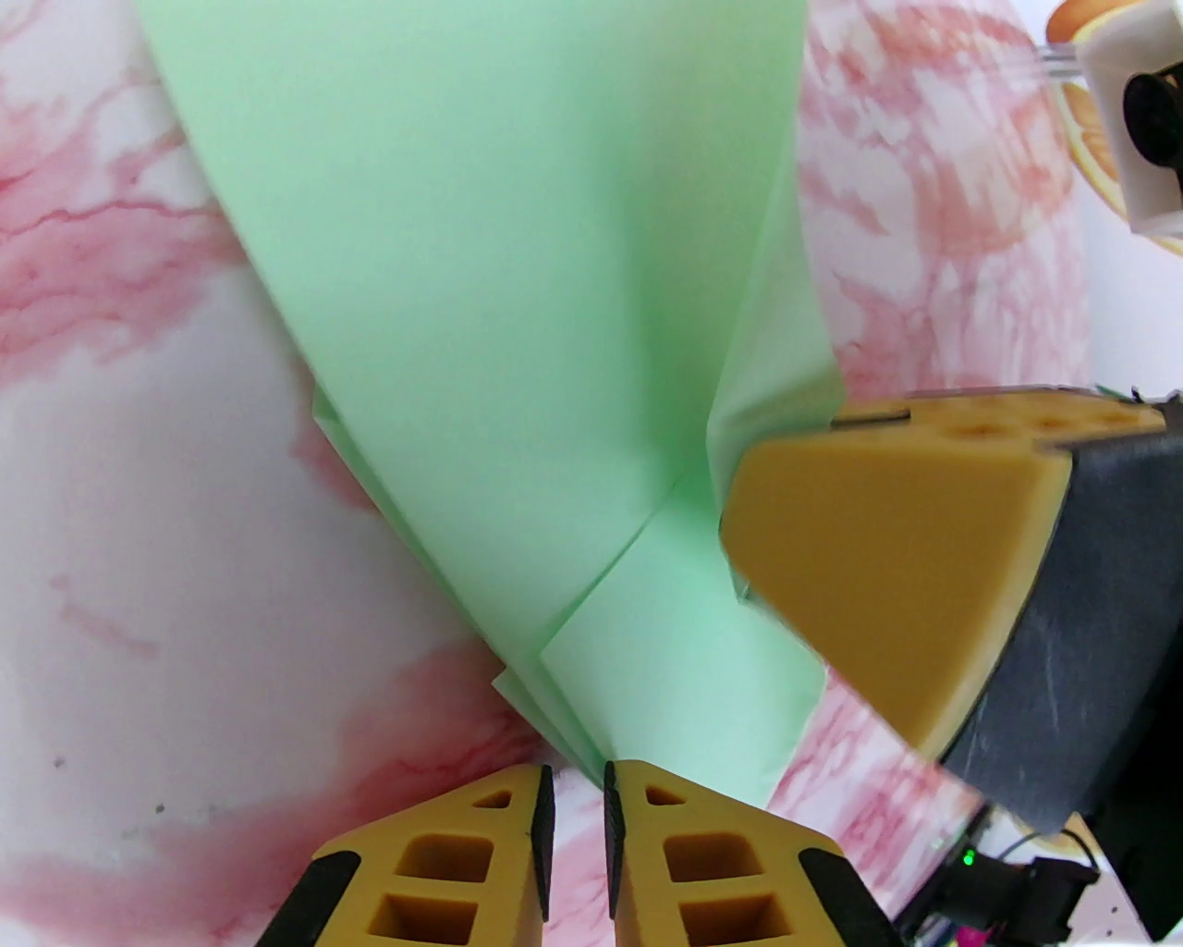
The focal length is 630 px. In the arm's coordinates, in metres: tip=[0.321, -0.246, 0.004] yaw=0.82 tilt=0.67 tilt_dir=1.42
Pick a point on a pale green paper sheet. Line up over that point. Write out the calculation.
Pale green paper sheet: at (506, 218)
Going straight down, the gripper lands at: (539, 763)
Gap right in the picture ~ -0.006 m
Gap up in the picture ~ 0.080 m
Picture right, in the arm's axes = (cos(yaw), sin(yaw)) = (cos(0.82), sin(0.82)) = (0.682, 0.731)
Picture up, in the arm's axes = (-sin(yaw), cos(yaw)) = (-0.731, 0.682)
Move = gap right * picture right + gap up * picture up = -0.006 * (0.682, 0.731) + 0.080 * (-0.731, 0.682) = (-0.063, 0.050) m
Target = tip + move = (0.321, -0.246) + (-0.063, 0.050) = (0.258, -0.196) m
Length of the move = sqrt((-0.063)**2 + 0.050**2) = 0.080 m
Lined up before the move (within 0.02 m)? 0.080 >= 0.02, so no
